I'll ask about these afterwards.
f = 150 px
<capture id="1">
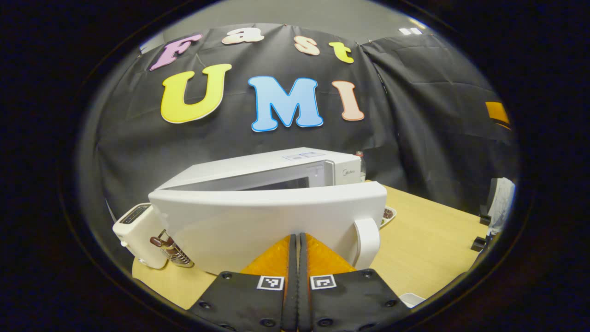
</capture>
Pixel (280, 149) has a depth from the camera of 64.4 cm.
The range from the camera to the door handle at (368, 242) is 11.7 cm.
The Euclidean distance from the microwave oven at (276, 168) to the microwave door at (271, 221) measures 13.3 cm.
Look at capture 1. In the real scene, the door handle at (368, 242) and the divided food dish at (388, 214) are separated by 42.6 cm, point to point.
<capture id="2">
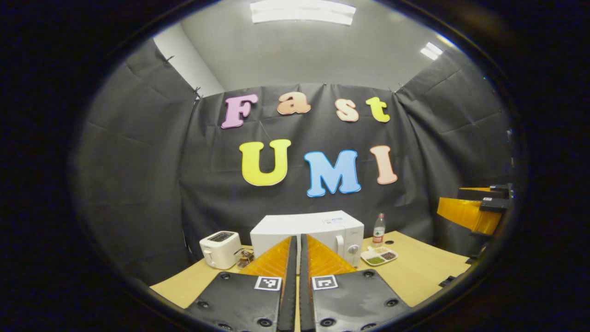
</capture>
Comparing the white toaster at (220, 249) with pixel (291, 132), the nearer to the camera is the white toaster at (220, 249).
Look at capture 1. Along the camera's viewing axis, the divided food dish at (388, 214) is 43.3 cm out.
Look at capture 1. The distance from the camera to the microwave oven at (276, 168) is 25.5 cm.
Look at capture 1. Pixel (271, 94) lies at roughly 59.9 cm from the camera.
